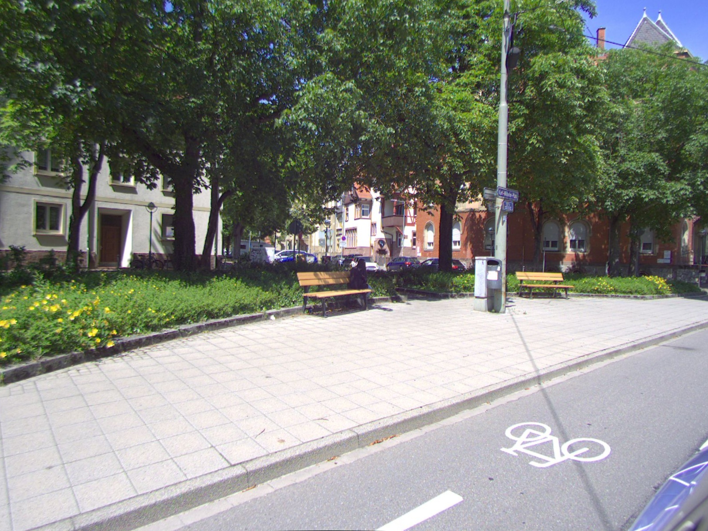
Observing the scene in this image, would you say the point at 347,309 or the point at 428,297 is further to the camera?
the point at 428,297

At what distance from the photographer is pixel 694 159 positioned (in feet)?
74.2

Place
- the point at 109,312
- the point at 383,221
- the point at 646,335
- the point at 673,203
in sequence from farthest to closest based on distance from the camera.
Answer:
the point at 383,221 → the point at 673,203 → the point at 646,335 → the point at 109,312

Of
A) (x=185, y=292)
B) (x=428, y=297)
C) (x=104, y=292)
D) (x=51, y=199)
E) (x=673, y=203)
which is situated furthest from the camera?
(x=51, y=199)

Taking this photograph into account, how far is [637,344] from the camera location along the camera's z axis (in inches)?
318

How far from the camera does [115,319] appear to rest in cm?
562

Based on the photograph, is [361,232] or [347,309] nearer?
[347,309]

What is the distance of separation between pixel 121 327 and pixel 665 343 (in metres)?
9.42

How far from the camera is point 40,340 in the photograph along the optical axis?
175 inches

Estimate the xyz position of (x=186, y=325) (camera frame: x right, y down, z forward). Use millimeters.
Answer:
(-2498, 870, 6447)

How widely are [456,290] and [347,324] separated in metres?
7.17

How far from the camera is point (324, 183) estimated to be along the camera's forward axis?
14333 millimetres

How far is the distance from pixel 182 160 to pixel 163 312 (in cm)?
669

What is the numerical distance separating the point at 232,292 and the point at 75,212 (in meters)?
16.4

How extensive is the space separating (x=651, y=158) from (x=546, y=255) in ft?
59.9

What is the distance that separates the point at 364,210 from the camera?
209 ft

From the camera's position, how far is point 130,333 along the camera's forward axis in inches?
222

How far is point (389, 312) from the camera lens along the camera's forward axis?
9626mm

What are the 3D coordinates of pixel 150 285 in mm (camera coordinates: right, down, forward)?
(-3925, 365, 8286)

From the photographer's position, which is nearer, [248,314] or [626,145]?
[248,314]

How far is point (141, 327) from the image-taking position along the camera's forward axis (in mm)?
5814

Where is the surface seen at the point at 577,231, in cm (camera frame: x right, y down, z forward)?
(1793, -268, 3642)

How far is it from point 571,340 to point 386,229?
167ft
